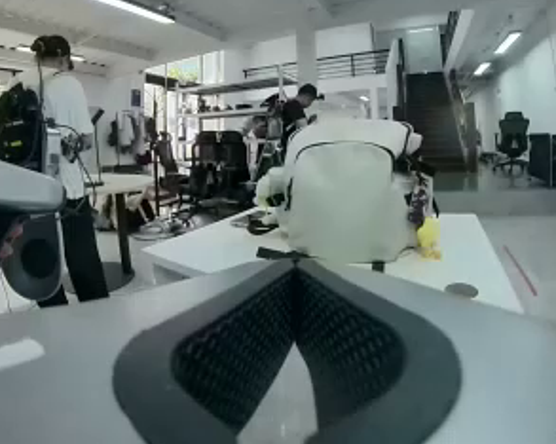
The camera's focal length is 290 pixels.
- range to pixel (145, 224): 3.30 meters
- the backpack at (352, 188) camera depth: 0.60 meters
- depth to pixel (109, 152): 5.26 meters
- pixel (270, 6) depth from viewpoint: 3.07 meters
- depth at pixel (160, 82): 4.63 meters
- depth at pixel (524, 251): 2.10 meters
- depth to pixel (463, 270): 0.53 meters
